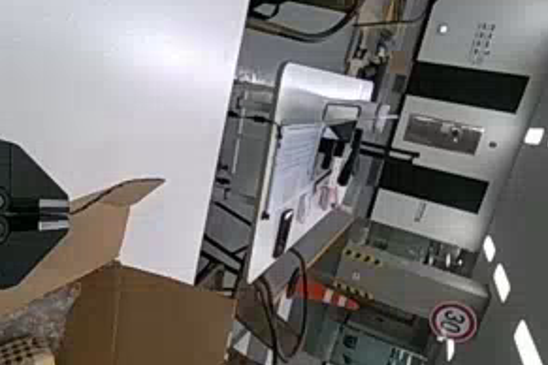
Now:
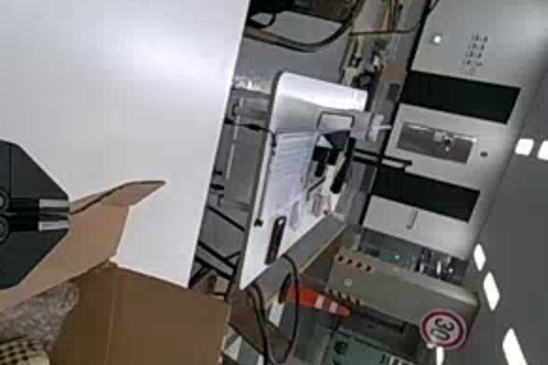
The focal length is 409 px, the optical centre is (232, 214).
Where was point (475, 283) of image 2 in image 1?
[485, 275]
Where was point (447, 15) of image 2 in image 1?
[453, 4]
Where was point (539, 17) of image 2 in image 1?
[547, 3]
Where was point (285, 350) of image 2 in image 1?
[294, 345]
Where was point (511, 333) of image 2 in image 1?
[522, 325]
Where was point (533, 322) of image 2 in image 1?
[546, 314]
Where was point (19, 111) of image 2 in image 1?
[18, 101]
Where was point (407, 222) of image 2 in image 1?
[415, 215]
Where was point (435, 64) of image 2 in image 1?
[442, 54]
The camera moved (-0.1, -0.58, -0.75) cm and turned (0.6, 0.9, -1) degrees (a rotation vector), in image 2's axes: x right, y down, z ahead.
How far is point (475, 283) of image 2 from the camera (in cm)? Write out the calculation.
Same point in image 1: (485, 275)
Lens distortion: small
With the camera's turn undone = (485, 275) rotated by (-0.6, -0.9, 1) degrees = (475, 283)
Shift in x = 475 − 475 = 0 px, too small to triangulate
Depth by eye ≈ 775.7 cm
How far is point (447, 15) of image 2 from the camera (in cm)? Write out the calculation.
Same point in image 1: (453, 4)
Lens distortion: small
With the camera's turn undone = (453, 4) rotated by (-0.6, -0.9, 1) degrees = (447, 15)
Shift in x = 447 − 447 = 0 px, too small to triangulate
Depth by eye ≈ 804.4 cm
